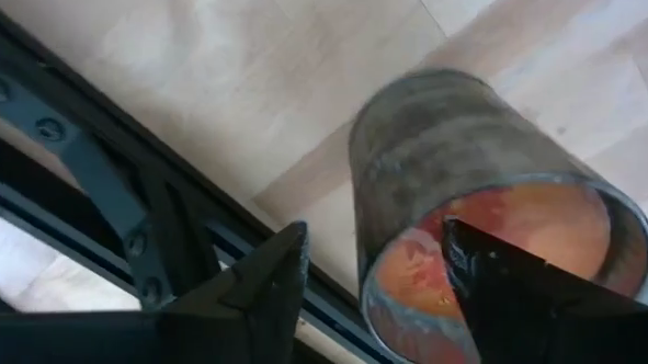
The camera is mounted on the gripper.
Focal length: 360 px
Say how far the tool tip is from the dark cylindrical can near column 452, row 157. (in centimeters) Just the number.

3.3

